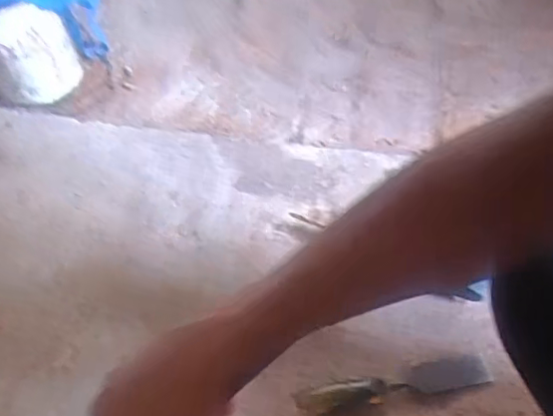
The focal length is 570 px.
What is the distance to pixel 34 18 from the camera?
3.496 ft

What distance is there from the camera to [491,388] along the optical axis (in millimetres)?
671

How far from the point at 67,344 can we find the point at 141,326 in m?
0.10

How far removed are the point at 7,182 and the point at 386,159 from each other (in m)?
0.61

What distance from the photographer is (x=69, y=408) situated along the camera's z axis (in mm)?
697

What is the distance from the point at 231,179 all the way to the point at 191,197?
0.07m

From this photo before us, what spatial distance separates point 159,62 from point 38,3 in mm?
240

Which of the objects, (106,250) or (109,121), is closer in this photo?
(106,250)

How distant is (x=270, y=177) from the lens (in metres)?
0.93

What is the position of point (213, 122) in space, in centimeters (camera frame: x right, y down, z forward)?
(-11.4, -15.5, 106.2)

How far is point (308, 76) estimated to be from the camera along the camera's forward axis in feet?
3.75

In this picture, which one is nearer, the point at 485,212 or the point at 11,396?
the point at 485,212

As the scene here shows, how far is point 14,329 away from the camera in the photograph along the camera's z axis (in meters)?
0.77

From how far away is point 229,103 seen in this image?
110.1 centimetres

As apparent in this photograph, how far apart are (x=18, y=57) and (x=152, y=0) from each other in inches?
16.89

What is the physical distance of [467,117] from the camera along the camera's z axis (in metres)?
1.06

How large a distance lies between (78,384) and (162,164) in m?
0.39

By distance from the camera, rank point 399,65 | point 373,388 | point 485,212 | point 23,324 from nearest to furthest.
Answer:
point 485,212, point 373,388, point 23,324, point 399,65

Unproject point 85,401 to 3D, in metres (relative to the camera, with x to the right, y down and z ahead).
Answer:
(-0.236, 0.238, 0.700)

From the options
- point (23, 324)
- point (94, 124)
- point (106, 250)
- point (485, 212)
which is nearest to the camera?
point (485, 212)

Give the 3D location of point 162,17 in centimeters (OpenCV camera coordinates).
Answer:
(-25.1, -42.2, 131.6)

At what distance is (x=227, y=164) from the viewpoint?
3.132 ft

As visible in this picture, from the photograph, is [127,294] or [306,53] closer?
[127,294]
